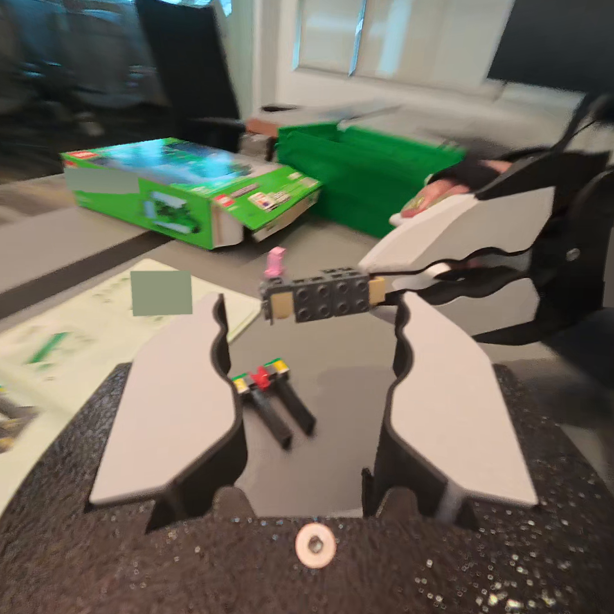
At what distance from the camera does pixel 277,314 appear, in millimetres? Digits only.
129
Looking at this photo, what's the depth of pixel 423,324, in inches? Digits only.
4.1
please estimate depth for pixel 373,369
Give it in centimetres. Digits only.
32.4
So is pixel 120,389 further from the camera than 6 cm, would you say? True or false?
True.
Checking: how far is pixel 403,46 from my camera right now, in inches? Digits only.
134.7
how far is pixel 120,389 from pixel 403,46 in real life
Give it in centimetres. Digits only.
439.0
